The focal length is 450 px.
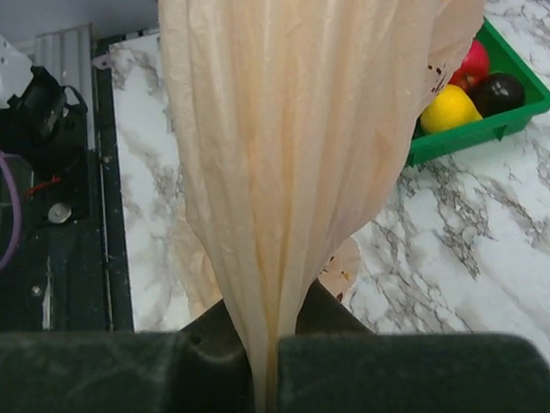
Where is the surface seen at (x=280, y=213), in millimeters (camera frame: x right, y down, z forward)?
(1, 1, 79)

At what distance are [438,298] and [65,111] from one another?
1.855 ft

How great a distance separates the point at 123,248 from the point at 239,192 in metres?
0.513

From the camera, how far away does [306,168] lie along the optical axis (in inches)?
3.06

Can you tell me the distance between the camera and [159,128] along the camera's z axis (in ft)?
2.114

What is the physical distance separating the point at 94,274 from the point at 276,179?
1.695 ft

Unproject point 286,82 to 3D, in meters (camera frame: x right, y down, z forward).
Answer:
(0.002, -0.022, 0.078)

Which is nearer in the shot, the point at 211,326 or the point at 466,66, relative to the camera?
the point at 211,326

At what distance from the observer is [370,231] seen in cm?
52.3

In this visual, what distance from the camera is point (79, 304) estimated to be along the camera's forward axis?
0.523m

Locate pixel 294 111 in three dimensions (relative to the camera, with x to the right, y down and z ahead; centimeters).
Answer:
(0.4, -1.7, 7.8)

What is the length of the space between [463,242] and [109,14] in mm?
679

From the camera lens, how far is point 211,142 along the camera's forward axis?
3.14 inches

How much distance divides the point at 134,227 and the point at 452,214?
1.281 feet

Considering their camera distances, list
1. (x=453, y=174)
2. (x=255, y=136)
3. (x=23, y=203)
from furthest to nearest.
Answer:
(x=23, y=203) > (x=453, y=174) > (x=255, y=136)

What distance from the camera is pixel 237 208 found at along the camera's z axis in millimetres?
79

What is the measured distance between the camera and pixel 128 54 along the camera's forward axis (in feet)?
2.402

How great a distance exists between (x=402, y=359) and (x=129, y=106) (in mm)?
697

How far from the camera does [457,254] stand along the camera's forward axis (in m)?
0.495

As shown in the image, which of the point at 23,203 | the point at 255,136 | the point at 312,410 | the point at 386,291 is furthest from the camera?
the point at 23,203

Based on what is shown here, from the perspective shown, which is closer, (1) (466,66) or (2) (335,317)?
(2) (335,317)

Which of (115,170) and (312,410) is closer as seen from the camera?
(312,410)

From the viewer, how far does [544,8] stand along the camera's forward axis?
2.231 feet
